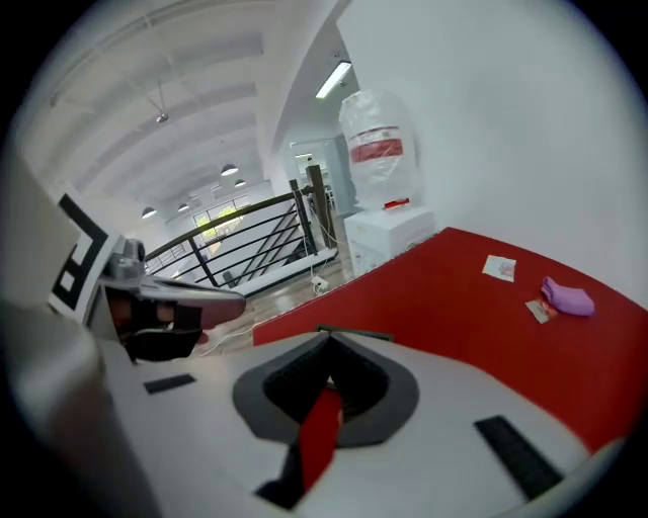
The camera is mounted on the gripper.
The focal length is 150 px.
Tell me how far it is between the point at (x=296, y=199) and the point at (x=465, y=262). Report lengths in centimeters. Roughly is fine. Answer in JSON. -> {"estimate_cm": 192}
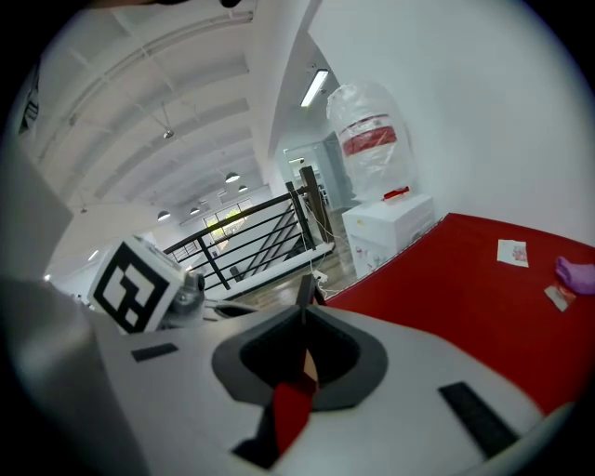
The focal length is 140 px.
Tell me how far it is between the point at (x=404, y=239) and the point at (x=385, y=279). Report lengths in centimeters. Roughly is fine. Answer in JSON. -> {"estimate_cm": 20}
